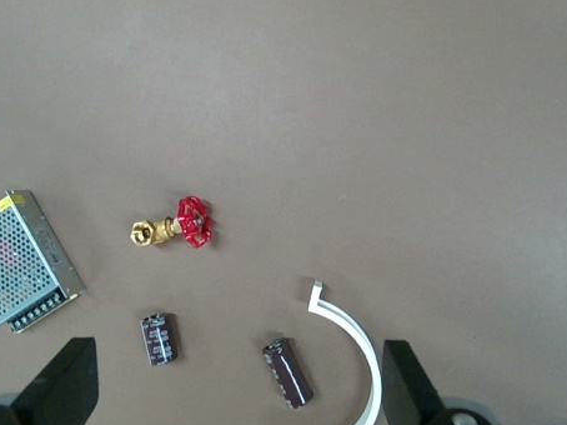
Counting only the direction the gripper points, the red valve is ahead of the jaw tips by 304mm.
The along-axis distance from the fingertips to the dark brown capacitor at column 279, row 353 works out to 298mm.
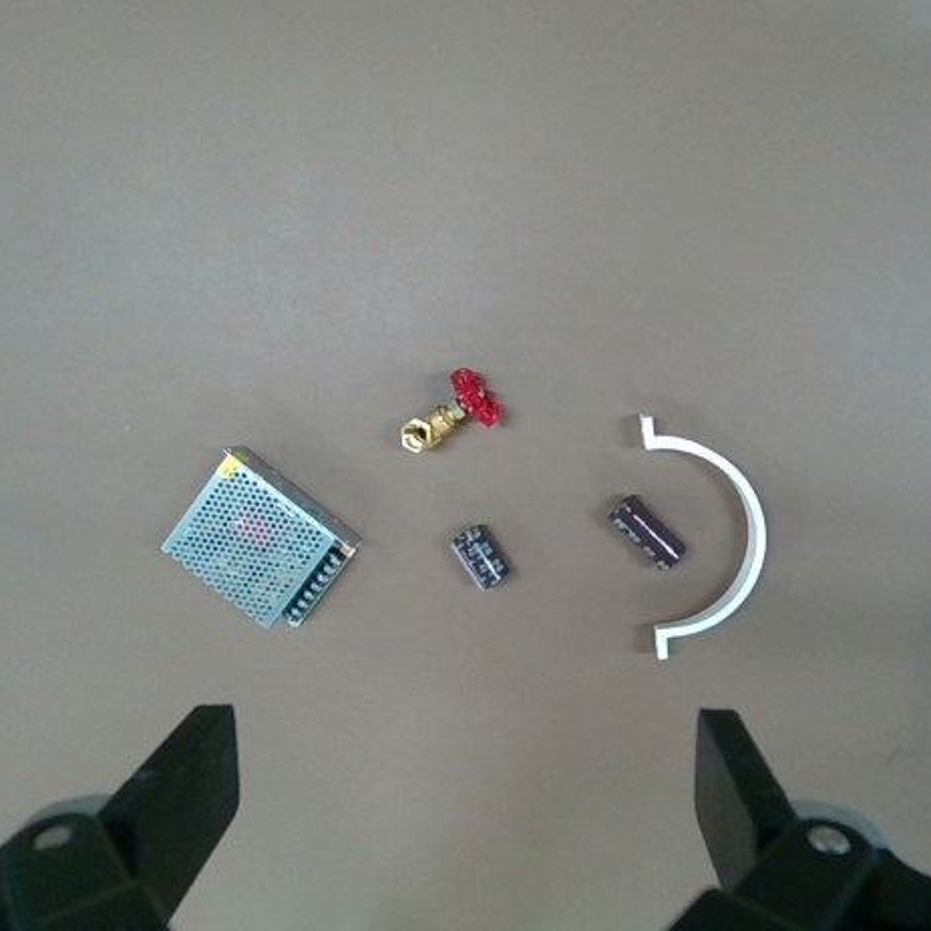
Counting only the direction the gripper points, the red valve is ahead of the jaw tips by 439mm.
